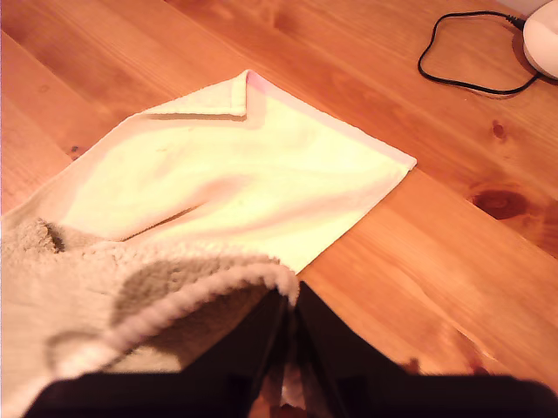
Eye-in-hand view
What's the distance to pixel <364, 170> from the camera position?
Estimated at 32.8 cm.
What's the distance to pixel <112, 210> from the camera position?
Estimated at 32.0 cm.
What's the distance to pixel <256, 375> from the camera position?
Estimated at 7.7 cm.
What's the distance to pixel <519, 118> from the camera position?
Estimated at 35.1 cm.
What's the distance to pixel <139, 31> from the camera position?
Estimated at 41.2 cm.
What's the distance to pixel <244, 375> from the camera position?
Estimated at 7.1 cm.
